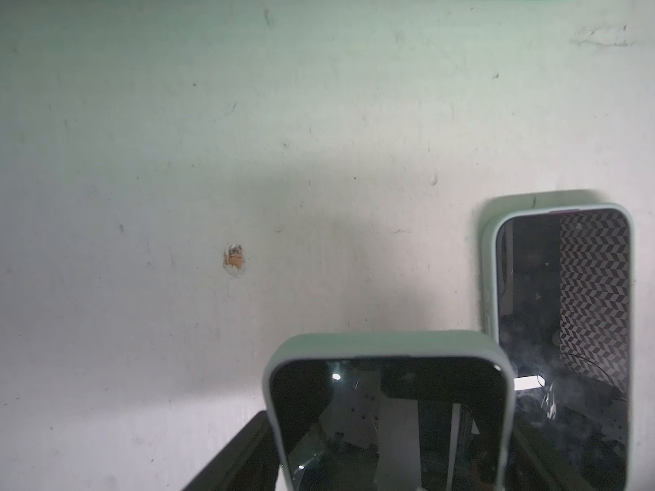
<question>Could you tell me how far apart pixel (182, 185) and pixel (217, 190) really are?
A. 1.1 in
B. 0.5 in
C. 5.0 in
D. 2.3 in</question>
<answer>B</answer>
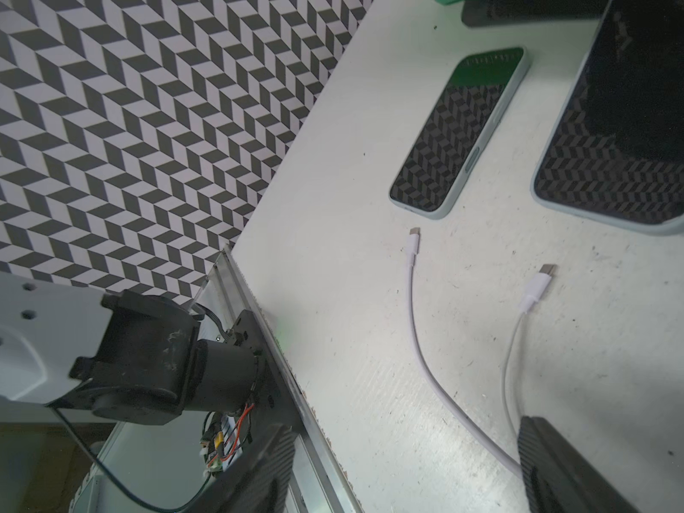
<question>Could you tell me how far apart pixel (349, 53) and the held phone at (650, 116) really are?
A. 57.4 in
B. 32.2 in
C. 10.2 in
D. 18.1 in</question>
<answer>D</answer>
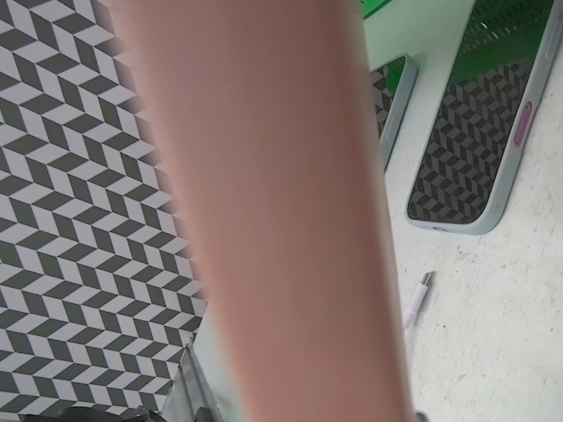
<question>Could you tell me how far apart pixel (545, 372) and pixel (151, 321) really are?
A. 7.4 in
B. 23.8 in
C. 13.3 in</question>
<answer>B</answer>
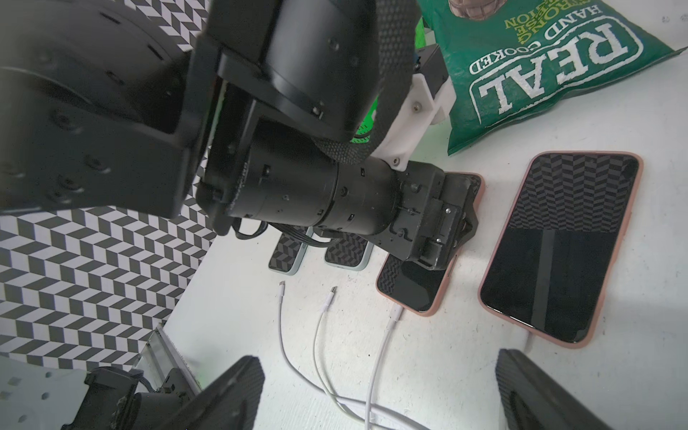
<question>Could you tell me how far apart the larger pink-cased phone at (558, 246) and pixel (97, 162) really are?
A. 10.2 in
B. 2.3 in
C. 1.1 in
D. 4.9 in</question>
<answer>A</answer>
